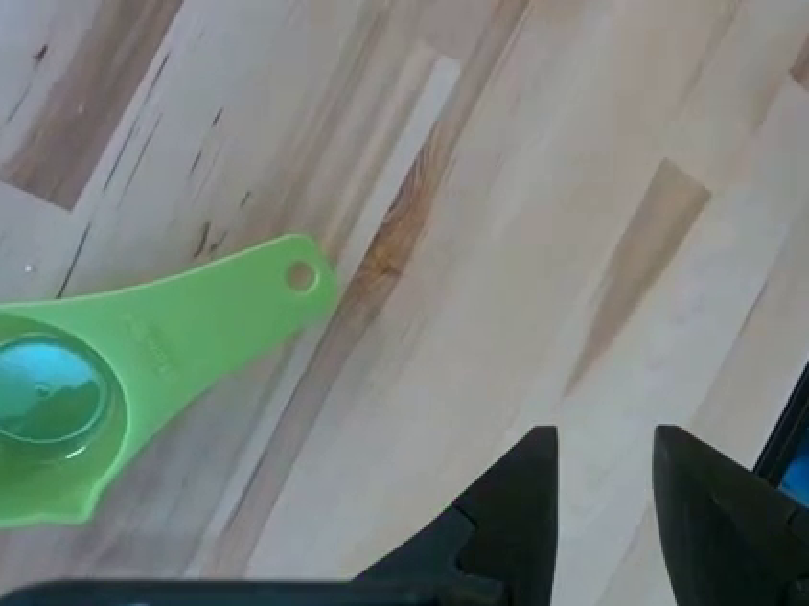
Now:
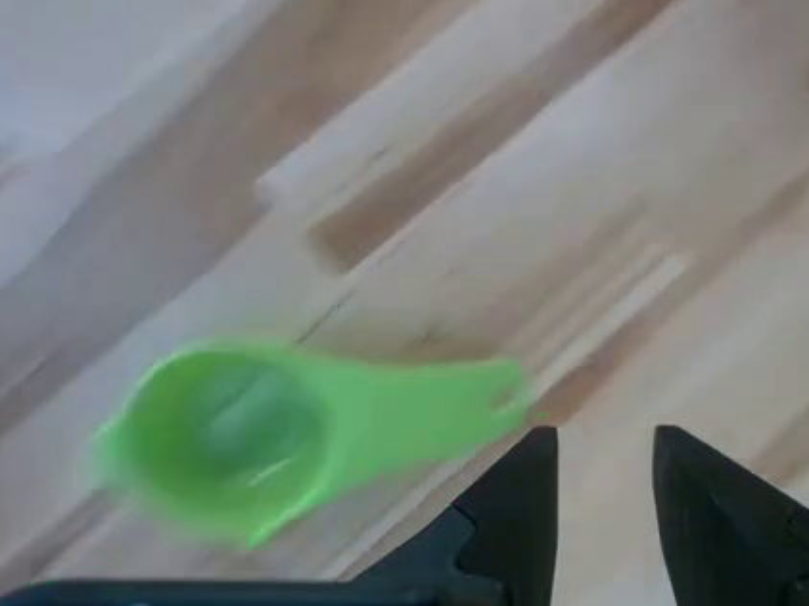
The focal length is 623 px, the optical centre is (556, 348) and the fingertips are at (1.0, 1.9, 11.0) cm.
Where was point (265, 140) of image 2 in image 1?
out of view
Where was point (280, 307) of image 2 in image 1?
[15, 265]
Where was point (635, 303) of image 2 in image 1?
[429, 116]
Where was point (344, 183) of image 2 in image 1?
[16, 103]
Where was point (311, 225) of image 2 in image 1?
out of view
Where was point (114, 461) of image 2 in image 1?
out of view
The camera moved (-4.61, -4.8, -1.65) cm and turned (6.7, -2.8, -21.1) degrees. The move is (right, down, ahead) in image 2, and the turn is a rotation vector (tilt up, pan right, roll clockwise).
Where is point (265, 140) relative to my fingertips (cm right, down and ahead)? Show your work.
Match in image 1: out of view, so can't triangulate
Depth by eye ≈ 21.7 cm
Right of the camera = (x - centre x) × depth / focal length = (265 - 556) × 21.7 / 623 = -10.1 cm
Down from the camera = (y - centre y) × depth / focal length = (140 - 348) × 21.7 / 623 = -7.2 cm
Offset = (right, down, depth) - fingertips = (-10.1, -7.2, 21.7) - (1.0, 1.9, 11.0) = (-11.1, -9.1, 10.7) cm
Between the fingers? no
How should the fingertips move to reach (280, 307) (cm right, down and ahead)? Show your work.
Match in image 1: (15, 265)
Lens distortion: small
Corrected for the turn = (15, 265) rotated by (-6.7, 2.8, 21.1) degrees = (127, 167)
Disparity in x = 127 - 280 = -153 px
Pixels from centre = 127 - 556 = -429 px
Depth = (focal length × move right - pixels from centre × move ahead) / disparity = (623 × (-4.61) - (-429) × (-1.65)) / (-153) = (-2872.03 - 707.85) / (-153) = -3579.88 / (-153) = 23.4 cm
Right of the camera = (x - centre x) × depth / focal length = (280 - 556) × 23.4 / 623 = -10.4 cm
Down from the camera = (y - centre y) × depth / focal length = (307 - 348) × 23.4 / 623 = -1.5 cm
Offset = (right, down, depth) - fingertips = (-10.4, -1.5, 23.4) - (1.0, 1.9, 11.0) = (-11.4, -3.4, 12.4) cm
Between the fingers? no
